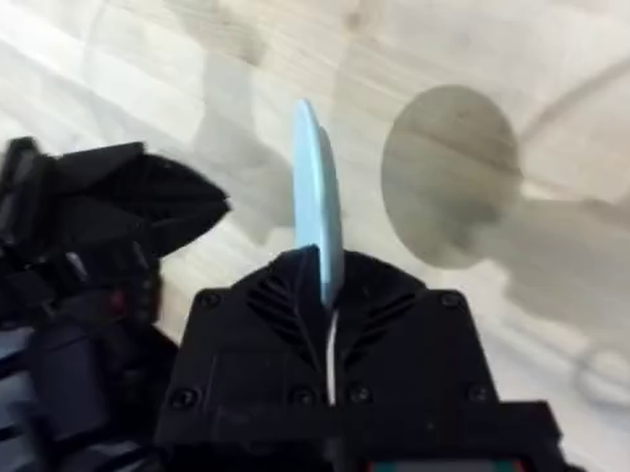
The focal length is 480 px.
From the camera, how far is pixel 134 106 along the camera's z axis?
18.32 inches

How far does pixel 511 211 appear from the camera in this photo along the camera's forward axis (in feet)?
0.942

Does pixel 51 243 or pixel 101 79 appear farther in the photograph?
pixel 101 79

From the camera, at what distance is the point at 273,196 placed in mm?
394

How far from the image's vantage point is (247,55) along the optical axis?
37.0 cm

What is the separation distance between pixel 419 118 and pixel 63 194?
22.2 cm

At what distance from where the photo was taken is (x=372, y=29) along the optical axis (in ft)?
1.001

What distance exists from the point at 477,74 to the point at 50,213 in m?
0.259

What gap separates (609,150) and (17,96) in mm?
634

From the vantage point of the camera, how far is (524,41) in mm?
257

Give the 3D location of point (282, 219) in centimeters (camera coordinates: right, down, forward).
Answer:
(-2.6, -1.4, 39.5)

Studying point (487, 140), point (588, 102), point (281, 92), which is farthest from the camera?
point (281, 92)

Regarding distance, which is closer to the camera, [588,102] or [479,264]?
[588,102]

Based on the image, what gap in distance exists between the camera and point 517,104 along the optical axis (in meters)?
0.267

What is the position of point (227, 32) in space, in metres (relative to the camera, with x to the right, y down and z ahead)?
(-0.068, -0.160, 0.375)

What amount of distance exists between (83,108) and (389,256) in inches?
14.86

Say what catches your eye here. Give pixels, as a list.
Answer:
- plate (314, 197)

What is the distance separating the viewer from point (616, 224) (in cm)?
25.7
